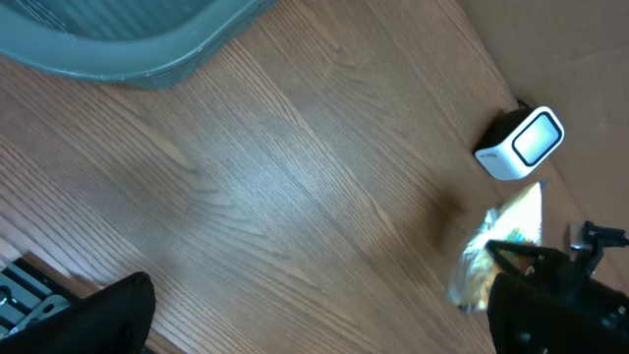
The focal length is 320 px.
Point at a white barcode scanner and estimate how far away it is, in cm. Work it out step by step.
Pixel: (523, 137)
Edges: (498, 119), (541, 162)
Apparent size = sqrt((541 - 498)^2 + (162 - 119)^2) = 61 px
Real size: about 10.8 cm
Distance = focal length * real size / apparent size = 320 * 10.8 / 61 = 56.7 cm
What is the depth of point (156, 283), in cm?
41.0
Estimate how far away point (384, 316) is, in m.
0.541
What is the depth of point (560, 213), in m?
0.706
